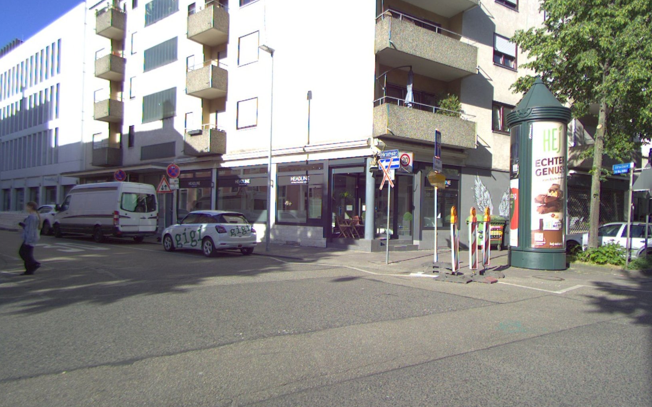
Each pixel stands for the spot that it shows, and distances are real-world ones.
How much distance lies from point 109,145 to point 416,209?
2238 centimetres

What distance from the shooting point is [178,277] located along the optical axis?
888 centimetres

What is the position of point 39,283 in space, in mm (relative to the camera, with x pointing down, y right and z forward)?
(1508, -5640, 7921)

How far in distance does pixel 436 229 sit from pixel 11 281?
43.9ft

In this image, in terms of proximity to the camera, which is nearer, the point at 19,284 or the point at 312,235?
the point at 19,284

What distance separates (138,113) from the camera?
24.8 meters

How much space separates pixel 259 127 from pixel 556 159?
39.7 feet

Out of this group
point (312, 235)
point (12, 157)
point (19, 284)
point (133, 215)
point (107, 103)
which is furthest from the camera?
point (12, 157)

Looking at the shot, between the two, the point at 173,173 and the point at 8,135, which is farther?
the point at 8,135

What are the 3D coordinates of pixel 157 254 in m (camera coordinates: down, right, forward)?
(1.59, -5.44, 12.84)

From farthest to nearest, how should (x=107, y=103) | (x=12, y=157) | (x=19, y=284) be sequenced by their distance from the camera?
(x=12, y=157)
(x=107, y=103)
(x=19, y=284)

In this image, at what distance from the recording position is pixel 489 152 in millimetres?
17693

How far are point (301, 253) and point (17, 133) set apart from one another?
3779 cm

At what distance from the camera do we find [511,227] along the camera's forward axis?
1134 cm

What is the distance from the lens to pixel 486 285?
8.19m

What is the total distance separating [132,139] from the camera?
25188 mm

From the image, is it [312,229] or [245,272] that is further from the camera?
[312,229]

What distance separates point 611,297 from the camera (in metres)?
7.23

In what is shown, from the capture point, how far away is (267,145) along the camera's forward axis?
47.9 ft

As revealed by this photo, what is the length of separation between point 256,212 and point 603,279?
57.7ft

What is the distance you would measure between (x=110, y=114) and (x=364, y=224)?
19.8 m

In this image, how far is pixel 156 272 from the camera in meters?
9.27

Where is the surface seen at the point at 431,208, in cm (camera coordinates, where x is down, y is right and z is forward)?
(22, 498, 1844)
